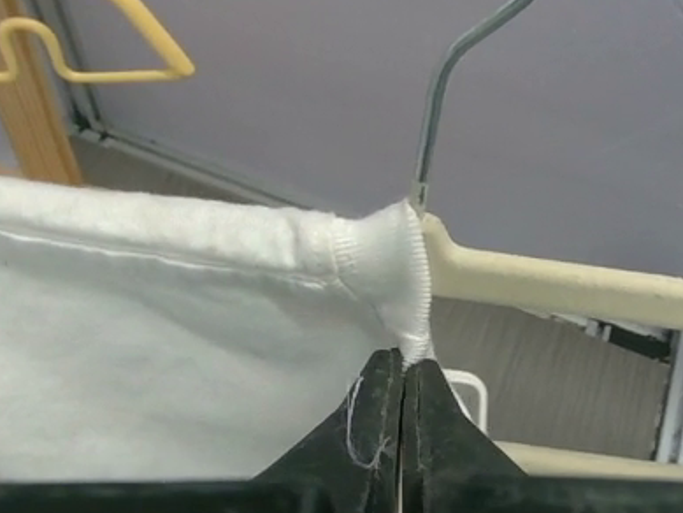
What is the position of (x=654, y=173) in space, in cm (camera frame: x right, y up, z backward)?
(27.5, 7.4, -58.5)

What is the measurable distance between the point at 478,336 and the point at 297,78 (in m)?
0.31

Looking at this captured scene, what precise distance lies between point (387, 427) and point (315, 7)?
57.6 centimetres

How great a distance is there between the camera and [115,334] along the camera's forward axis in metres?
0.19

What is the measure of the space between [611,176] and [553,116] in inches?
3.15

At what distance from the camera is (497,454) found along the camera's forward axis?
0.09m

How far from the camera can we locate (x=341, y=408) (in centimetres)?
10.8

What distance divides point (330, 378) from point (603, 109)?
0.48m

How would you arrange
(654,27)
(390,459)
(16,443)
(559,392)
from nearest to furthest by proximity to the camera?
(390,459) < (16,443) < (654,27) < (559,392)

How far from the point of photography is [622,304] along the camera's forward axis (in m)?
0.14

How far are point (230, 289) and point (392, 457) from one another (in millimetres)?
82

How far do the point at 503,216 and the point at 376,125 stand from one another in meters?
0.16

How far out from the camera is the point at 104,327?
0.622 feet

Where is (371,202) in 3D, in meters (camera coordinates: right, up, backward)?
(0.035, 0.060, -0.777)

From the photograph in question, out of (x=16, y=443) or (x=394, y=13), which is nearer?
(x=16, y=443)

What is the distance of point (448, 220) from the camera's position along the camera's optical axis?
2.439 ft

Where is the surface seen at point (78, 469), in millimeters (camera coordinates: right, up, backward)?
(-81, -66, -218)

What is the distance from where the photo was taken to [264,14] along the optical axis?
65.2cm

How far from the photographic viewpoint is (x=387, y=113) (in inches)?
26.48

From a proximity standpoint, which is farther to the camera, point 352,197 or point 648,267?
point 352,197

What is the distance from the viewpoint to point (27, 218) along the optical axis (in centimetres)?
17.1

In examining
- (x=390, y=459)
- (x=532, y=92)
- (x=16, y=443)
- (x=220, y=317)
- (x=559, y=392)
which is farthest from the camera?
(x=559, y=392)

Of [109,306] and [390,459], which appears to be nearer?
[390,459]
